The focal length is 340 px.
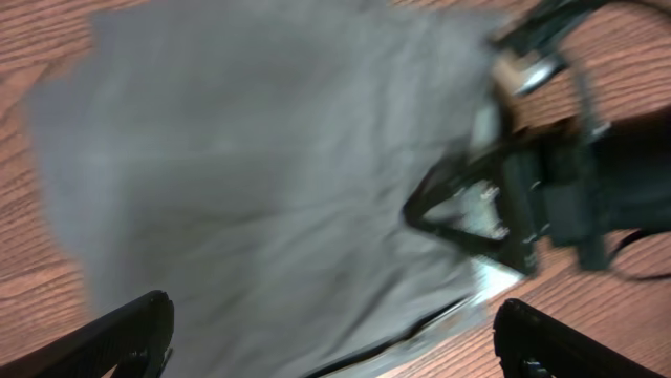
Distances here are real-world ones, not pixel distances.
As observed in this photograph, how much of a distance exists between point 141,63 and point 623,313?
18.69 inches

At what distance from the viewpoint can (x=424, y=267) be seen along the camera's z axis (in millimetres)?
287

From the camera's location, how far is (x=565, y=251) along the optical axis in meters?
0.31

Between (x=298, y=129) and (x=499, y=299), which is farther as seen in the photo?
(x=499, y=299)

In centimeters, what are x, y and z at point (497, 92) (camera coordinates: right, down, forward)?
(12.9, -7.8, 27.3)

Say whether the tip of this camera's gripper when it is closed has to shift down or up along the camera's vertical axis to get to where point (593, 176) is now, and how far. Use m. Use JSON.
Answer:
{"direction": "up", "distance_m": 0.040}

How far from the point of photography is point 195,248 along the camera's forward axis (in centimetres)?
25.1

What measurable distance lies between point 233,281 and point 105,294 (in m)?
0.09

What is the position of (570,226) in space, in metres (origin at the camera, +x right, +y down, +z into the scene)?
(0.109, 0.017, 0.157)

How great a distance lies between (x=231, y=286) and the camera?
0.26 meters

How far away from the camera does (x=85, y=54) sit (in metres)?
0.22

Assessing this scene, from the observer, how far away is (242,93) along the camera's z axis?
0.24 meters

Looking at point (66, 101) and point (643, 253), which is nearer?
point (66, 101)

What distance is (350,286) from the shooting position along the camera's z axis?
0.28m

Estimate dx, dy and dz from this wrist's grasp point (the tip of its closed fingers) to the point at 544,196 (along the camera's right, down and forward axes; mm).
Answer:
(99, -30, 65)

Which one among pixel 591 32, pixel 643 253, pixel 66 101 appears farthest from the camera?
pixel 643 253

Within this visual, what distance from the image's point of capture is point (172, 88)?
0.760 ft

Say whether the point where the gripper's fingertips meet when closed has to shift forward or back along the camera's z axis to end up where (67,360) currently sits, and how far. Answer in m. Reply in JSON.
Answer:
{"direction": "back", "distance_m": 0.036}

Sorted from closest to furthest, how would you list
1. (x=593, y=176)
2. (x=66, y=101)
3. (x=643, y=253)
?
(x=593, y=176) → (x=66, y=101) → (x=643, y=253)

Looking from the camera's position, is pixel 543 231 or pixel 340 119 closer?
pixel 543 231

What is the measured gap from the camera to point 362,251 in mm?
275

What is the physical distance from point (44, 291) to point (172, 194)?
0.367ft

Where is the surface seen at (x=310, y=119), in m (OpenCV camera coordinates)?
(-0.019, -0.052, 0.251)

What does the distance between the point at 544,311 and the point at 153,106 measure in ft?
1.22

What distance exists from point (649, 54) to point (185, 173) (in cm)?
39.5

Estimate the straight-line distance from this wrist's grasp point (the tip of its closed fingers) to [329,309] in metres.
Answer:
0.19
